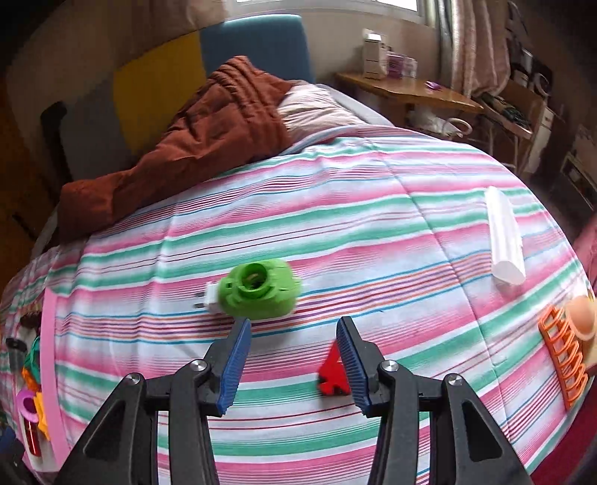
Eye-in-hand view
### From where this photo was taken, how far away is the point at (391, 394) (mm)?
63mm

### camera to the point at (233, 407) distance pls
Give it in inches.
6in

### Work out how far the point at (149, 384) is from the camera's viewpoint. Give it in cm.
7cm

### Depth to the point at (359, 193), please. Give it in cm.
28cm

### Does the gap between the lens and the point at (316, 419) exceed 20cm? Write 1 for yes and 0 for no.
0

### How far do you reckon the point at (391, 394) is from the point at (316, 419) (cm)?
10cm

